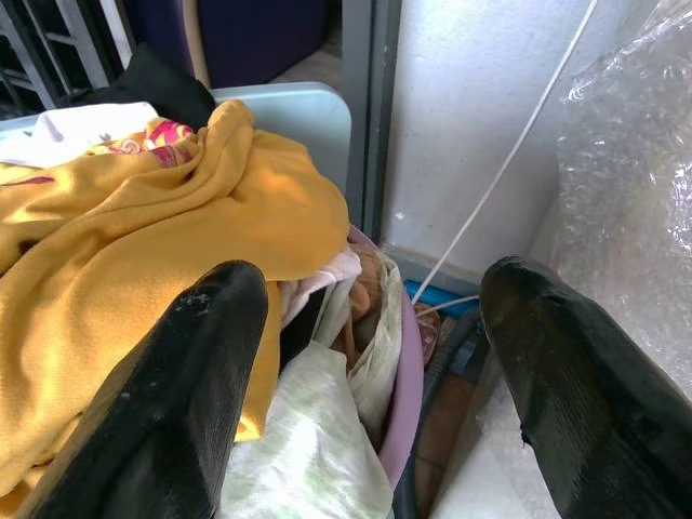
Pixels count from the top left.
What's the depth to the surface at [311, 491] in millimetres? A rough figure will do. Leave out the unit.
199
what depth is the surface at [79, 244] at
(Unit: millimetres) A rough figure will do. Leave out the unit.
185
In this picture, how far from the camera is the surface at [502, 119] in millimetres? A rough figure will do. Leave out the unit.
786
